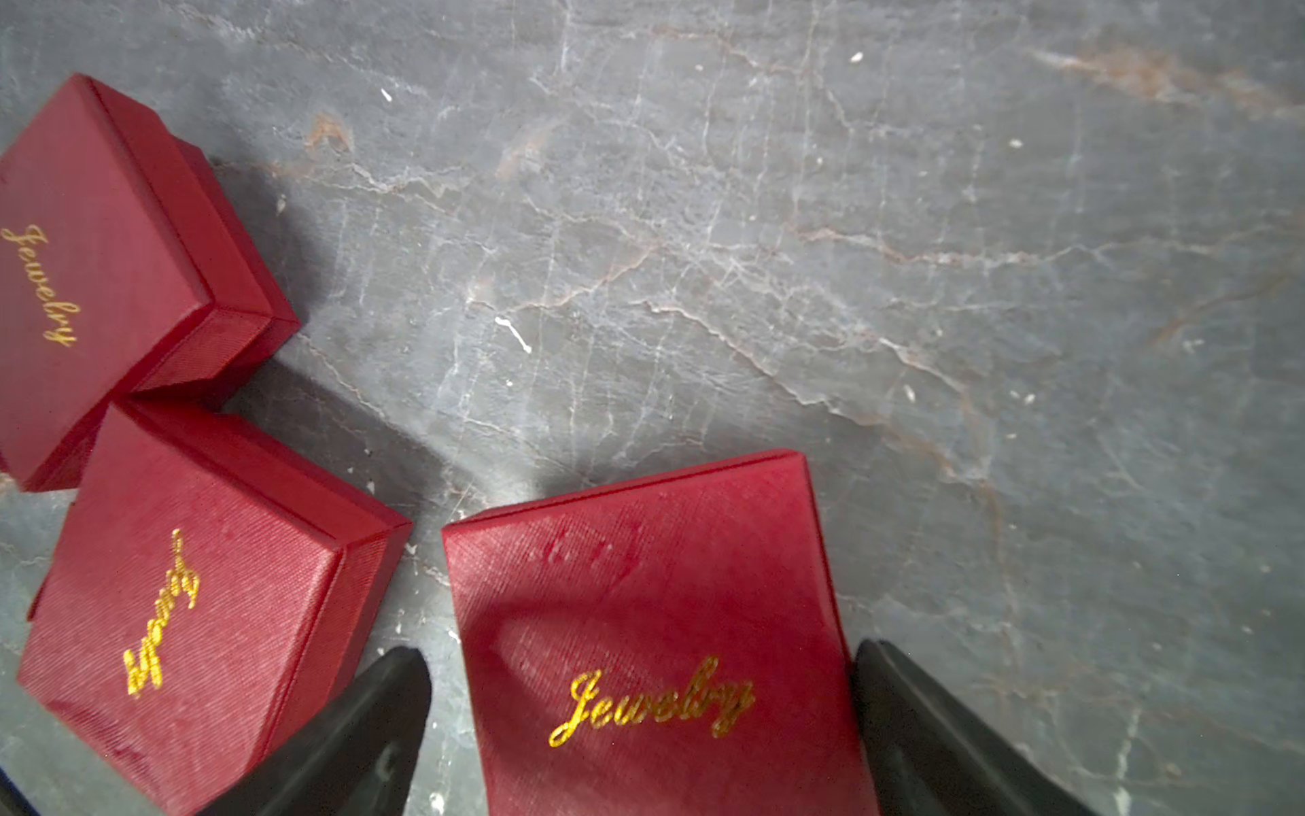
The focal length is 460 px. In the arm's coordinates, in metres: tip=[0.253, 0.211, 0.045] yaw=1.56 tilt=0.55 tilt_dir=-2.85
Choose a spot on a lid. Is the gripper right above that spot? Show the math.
Lid: at (635, 581)
Spot straight below the gripper: (642, 666)
Gap right in the picture ≈ -0.001 m
Gap up in the picture ≈ 0.016 m
Picture right, in the arm's axes = (cos(yaw), sin(yaw)) = (cos(1.56), sin(1.56)) = (0.011, 1.000)
Picture up, in the arm's axes = (-sin(yaw), cos(yaw)) = (-1.000, 0.011)
Move = gap right × picture right + gap up × picture up = -0.001 × (0.011, 1.000) + 0.016 × (-1.000, 0.011) = (-0.016, -0.001) m
New position = tip + move = (0.253, 0.211) + (-0.016, -0.001) = (0.237, 0.210) m
Distance to move = √((-0.016)² + (-0.001)²) = 0.016 m
Lined up (within 0.02 m)? 0.016 < 0.02, so yes
